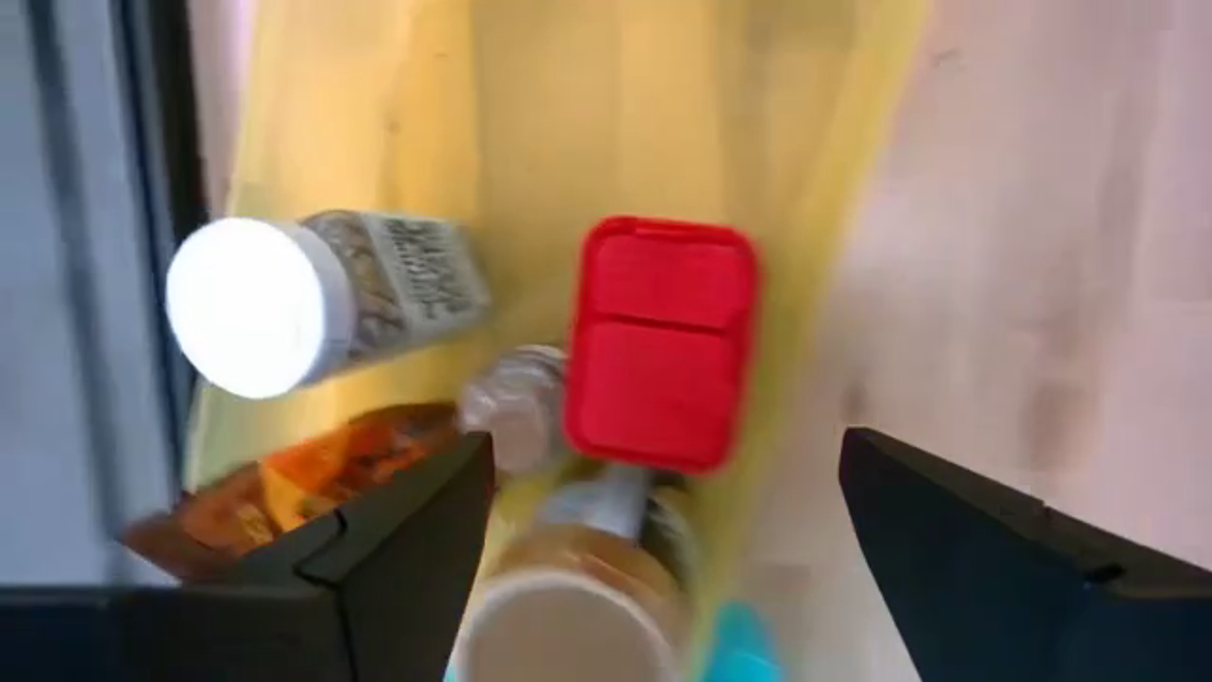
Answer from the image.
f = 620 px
Prompt: For my lab report, what is the width of the red-lidded container located at 663,341? Round it. Answer in a sentence.
Response: Measured across, the red-lidded container located at 663,341 comes to 2 inches.

Prompt: How far does the camera sit from the white-capped spice jar located at 286,305? Round it. Answer in a sentence.
Response: From the viewpoint of this photo, the white-capped spice jar located at 286,305 is 6 inches away.

Prompt: Range to the orange bag located at 286,482? Round it. Answer in a sentence.
Response: The distance from the camera to the orange bag located at 286,482 is 7 inches.

